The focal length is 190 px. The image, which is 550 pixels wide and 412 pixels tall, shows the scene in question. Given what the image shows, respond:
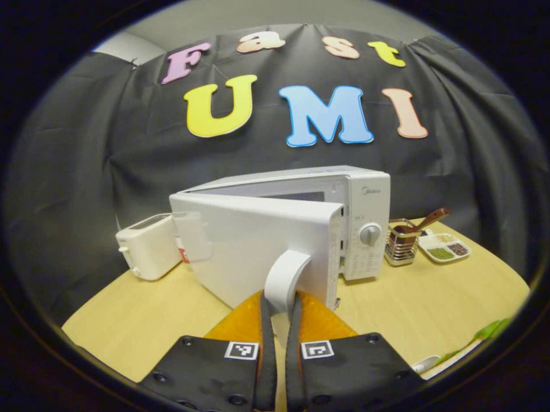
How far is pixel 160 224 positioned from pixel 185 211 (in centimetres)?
30.6

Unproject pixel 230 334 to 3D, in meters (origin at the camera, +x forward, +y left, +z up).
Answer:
(0.075, 0.025, -0.079)

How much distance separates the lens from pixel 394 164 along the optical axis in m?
0.635

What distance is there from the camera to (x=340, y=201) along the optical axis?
323mm

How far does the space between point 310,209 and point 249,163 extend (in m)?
0.614

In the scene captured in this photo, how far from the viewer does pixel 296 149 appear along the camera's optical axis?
26.80 inches

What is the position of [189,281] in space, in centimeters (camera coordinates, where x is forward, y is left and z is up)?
(44.4, 24.5, -24.3)

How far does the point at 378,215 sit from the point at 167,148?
824mm

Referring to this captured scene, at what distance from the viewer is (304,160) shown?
2.267ft

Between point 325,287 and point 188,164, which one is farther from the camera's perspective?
point 188,164

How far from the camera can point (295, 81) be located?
0.597 m

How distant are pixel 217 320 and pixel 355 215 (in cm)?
36.4

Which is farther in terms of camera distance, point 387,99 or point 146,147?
point 146,147

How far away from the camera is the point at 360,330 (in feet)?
0.742

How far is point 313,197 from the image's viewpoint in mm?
332

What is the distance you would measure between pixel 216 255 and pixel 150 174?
727mm

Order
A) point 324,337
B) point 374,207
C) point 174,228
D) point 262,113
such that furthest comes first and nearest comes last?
point 262,113
point 174,228
point 374,207
point 324,337

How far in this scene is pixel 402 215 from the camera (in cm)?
66.2

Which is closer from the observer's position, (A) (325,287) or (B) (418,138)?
(A) (325,287)

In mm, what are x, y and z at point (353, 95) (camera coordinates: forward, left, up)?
(594, -328, 533)

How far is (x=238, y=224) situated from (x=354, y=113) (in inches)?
28.70

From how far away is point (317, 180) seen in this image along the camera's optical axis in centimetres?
31.9

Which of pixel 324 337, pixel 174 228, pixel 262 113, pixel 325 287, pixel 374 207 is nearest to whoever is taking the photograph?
pixel 324 337
